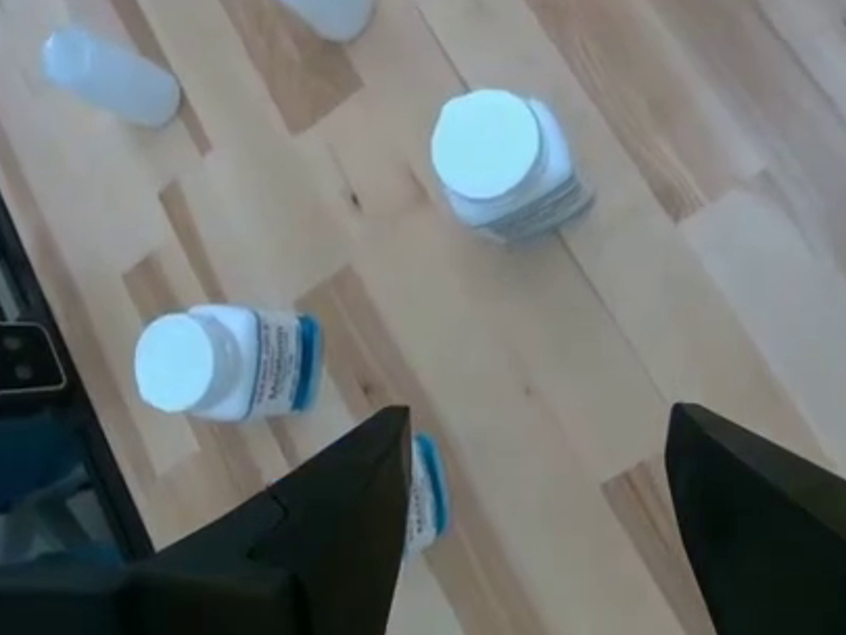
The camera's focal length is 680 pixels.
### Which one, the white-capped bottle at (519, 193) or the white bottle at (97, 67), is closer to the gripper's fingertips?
white-capped bottle

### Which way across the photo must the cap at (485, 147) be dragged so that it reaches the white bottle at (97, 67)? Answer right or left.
left

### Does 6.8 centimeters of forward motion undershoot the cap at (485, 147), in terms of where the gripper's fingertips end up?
yes

